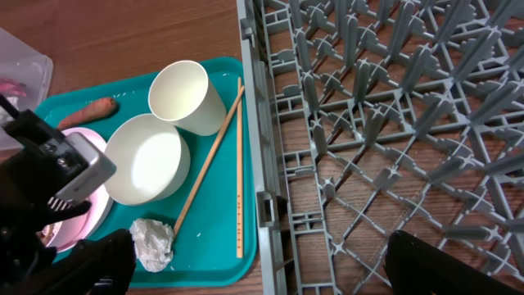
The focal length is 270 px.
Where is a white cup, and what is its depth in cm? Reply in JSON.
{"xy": [186, 103], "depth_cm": 34.6}
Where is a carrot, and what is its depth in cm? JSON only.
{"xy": [99, 110], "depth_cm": 41.4}
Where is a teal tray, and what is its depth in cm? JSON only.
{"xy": [206, 265], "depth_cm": 32.0}
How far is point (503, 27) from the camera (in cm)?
30.1
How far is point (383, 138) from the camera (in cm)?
29.1
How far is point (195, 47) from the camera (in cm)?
43.2
